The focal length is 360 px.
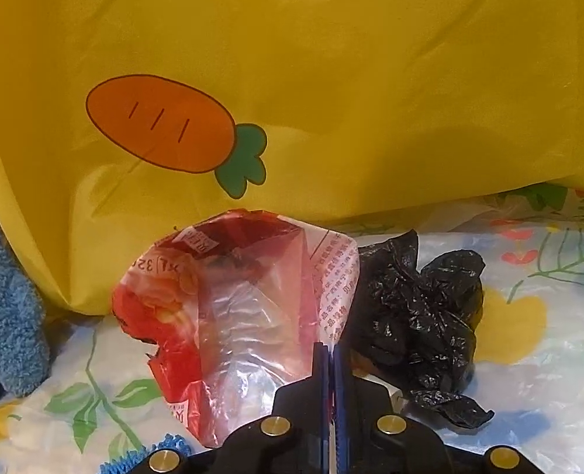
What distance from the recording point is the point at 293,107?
22.8 centimetres

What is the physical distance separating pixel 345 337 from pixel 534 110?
158 millimetres

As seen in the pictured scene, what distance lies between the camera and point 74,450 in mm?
195

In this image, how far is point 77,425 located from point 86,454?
31 millimetres

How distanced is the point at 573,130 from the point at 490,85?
0.197 ft

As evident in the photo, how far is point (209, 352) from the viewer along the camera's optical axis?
0.14 metres

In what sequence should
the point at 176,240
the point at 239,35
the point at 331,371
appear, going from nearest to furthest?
1. the point at 331,371
2. the point at 176,240
3. the point at 239,35

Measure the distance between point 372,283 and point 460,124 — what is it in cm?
10.1

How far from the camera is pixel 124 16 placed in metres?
0.23

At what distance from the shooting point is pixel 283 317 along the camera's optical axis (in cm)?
13.2

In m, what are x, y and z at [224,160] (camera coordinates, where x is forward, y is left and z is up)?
(0.287, 0.056, 0.062)

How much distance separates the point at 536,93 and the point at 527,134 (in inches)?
1.05

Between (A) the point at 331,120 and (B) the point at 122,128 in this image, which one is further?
(B) the point at 122,128

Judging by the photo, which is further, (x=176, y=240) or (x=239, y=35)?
(x=239, y=35)

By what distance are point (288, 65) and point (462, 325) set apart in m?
0.18

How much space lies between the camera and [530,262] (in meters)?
0.21

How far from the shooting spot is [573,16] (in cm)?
11.1

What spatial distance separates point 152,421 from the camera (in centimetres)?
20.6

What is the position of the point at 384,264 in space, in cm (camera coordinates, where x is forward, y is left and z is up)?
(18.6, -4.9, -1.4)

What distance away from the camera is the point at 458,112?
17.2 centimetres

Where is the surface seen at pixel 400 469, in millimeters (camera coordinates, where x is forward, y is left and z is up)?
(63, -22, -50)

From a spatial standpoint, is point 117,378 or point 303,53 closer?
point 303,53

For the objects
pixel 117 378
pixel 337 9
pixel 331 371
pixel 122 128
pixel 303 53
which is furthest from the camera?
pixel 122 128
